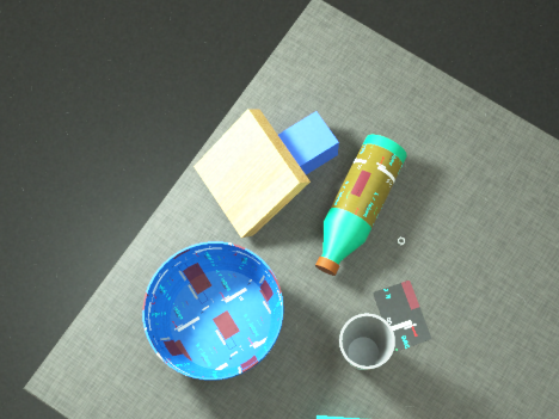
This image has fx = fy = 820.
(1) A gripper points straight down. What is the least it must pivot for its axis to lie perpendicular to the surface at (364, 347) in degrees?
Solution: 0°
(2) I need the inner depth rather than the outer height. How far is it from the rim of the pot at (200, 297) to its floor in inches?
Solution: 2.9 inches
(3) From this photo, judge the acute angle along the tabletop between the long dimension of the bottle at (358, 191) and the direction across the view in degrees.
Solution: 63°
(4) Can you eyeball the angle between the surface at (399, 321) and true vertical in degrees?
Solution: 90°
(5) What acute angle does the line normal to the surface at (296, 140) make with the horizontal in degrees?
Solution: 90°
